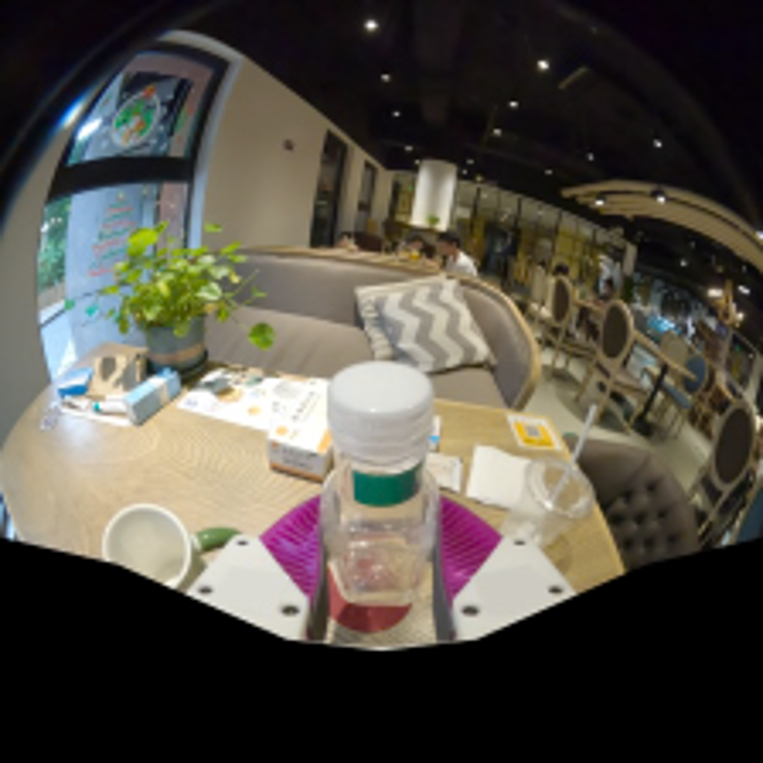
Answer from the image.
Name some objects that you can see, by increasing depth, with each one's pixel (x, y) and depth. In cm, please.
clear plastic cup: [556, 495]; 25.5 cm
green potted plant: [161, 287]; 35.9 cm
blue tissue pack: [154, 393]; 38.4 cm
white napkin: [495, 478]; 40.2 cm
yellow card: [533, 434]; 51.5 cm
zigzag patterned pillow: [430, 328]; 116.0 cm
gray sofa: [311, 301]; 143.4 cm
wooden chair: [614, 345]; 178.2 cm
wooden chair: [556, 335]; 274.9 cm

